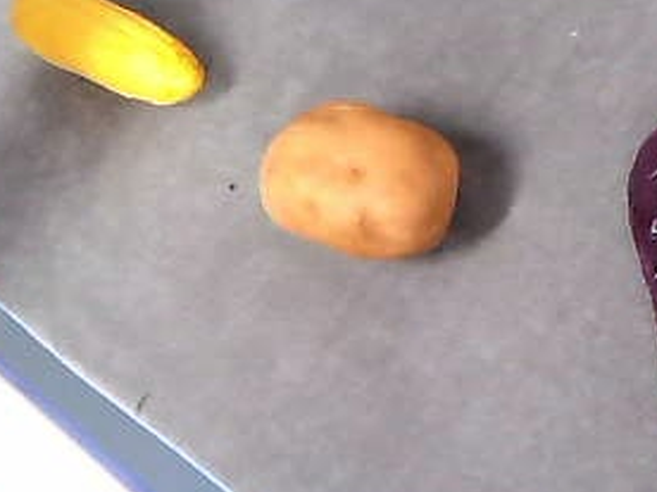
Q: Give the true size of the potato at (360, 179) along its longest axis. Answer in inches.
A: 3.3 inches
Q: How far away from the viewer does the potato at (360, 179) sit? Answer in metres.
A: 0.422 metres
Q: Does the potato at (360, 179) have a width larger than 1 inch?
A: yes
